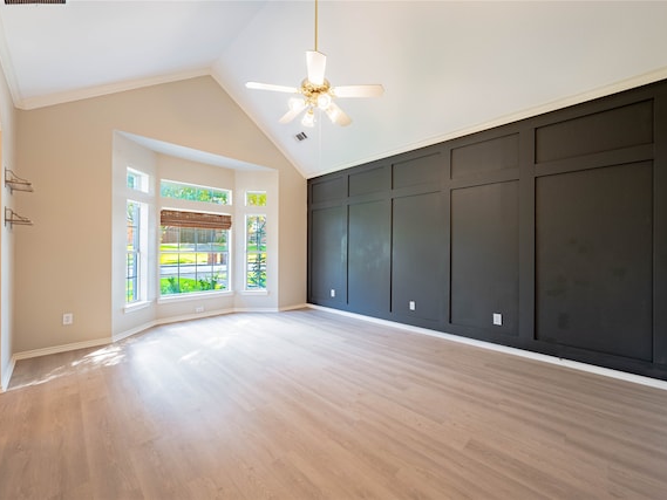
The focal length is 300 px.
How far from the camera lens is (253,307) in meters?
6.03

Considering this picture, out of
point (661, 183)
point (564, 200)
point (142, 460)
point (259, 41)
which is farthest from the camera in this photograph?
point (259, 41)

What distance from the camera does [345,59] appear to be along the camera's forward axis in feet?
12.6

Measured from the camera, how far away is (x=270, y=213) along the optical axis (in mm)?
6106

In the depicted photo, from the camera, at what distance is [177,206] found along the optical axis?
5218mm

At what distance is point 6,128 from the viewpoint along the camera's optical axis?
114 inches

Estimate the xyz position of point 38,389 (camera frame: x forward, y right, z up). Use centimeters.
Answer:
(268, -262, -124)

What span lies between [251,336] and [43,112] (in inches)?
146

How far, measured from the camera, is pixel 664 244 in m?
2.77

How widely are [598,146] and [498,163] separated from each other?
0.95 meters

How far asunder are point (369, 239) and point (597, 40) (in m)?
3.57

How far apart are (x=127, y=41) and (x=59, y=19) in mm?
765

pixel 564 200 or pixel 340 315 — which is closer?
pixel 564 200

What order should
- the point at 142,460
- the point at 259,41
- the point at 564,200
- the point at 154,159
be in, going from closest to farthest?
the point at 142,460, the point at 564,200, the point at 259,41, the point at 154,159

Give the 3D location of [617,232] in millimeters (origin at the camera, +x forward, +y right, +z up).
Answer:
(3025, 2806, 174)

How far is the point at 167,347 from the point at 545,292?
180 inches

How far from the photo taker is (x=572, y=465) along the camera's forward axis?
1755 mm

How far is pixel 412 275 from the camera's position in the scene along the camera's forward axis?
4726 millimetres

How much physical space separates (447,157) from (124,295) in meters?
5.01

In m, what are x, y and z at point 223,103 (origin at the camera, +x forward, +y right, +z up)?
(5.17, -1.88, 2.50)

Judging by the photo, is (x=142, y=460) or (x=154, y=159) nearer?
(x=142, y=460)

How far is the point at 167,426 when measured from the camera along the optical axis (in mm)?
2128

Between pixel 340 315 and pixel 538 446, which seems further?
pixel 340 315
